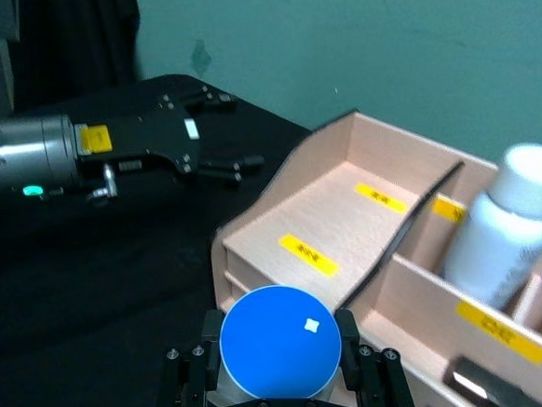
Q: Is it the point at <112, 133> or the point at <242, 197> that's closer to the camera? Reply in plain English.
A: the point at <112, 133>
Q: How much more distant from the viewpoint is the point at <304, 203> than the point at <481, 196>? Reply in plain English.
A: 0.113 m.
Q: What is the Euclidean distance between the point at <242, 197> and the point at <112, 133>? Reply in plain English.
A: That's roughly 0.203 m.
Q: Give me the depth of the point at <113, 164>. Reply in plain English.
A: Its depth is about 0.288 m.
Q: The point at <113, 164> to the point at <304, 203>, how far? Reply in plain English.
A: Roughly 0.163 m in a straight line.
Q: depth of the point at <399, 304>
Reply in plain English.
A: It's about 0.265 m away.
